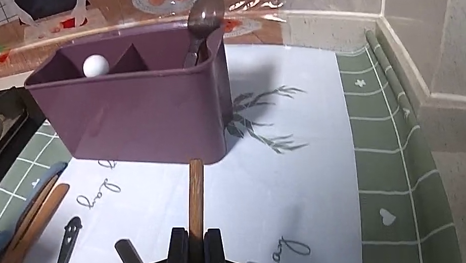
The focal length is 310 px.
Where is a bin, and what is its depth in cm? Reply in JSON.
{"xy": [142, 108], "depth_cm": 25.2}
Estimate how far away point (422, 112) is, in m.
0.222
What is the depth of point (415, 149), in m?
0.222
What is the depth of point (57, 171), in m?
0.328
